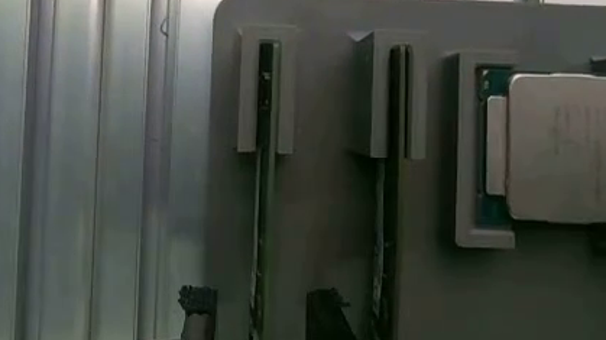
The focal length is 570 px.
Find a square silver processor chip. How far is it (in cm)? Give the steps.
Position in the image: (572, 159)
Endpoints: (572, 74), (572, 223)
Size in pixels = 223 − 74 = 149 px
Physical size ≈ 4.3 cm
Distance from the camera = focal length × physical size ÷ size in pixels = 570 × 4.3 ÷ 149 = 16.4 cm
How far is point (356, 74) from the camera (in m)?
0.176
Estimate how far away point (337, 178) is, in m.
0.175
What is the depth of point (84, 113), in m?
0.187
